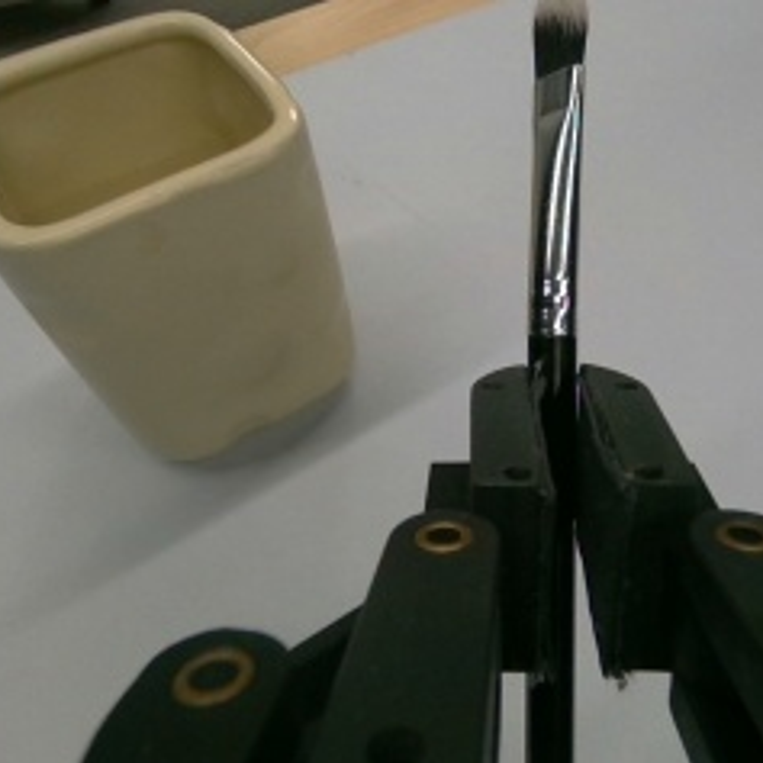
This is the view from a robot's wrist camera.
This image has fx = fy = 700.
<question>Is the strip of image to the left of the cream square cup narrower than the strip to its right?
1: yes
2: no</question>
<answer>1</answer>
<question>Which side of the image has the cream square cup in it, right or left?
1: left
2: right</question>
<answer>1</answer>
